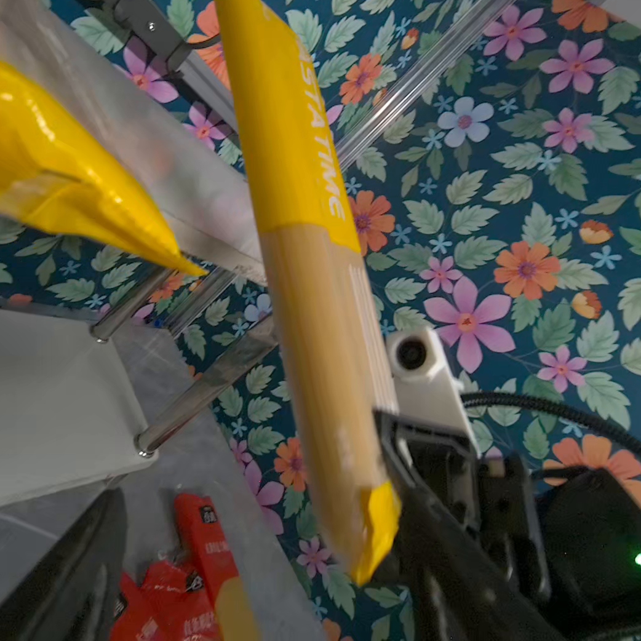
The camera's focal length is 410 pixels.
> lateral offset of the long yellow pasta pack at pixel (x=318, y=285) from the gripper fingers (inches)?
Something like 0.9 inches to the right.
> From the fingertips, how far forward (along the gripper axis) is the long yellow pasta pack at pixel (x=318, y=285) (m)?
Estimated 0.095 metres.
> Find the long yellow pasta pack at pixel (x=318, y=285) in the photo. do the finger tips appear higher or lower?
In the photo, the finger tips appear lower than the long yellow pasta pack at pixel (x=318, y=285).
